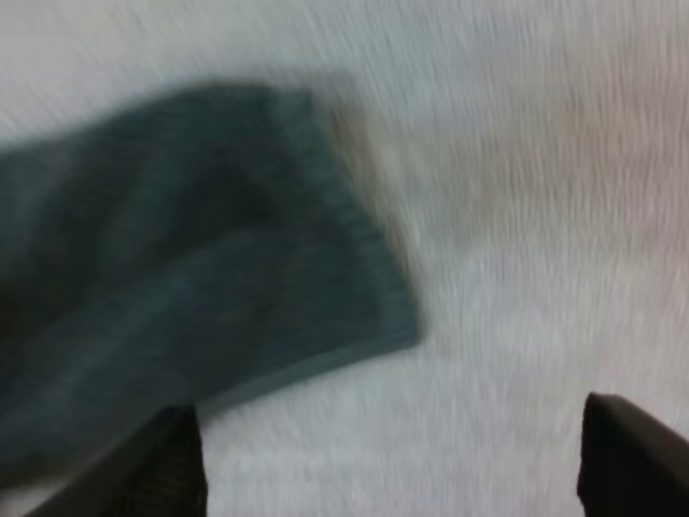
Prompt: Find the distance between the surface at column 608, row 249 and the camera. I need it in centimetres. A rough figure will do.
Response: 21 cm.

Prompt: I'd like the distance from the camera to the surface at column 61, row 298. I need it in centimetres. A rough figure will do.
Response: 29 cm.

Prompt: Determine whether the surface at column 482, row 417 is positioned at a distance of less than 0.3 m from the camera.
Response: Yes.

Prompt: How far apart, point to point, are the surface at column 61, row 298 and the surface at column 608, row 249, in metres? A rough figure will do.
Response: 0.23 m.

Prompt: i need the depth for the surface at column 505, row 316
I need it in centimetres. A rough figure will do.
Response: 23 cm.

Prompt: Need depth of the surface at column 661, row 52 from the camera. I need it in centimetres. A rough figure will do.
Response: 20 cm.

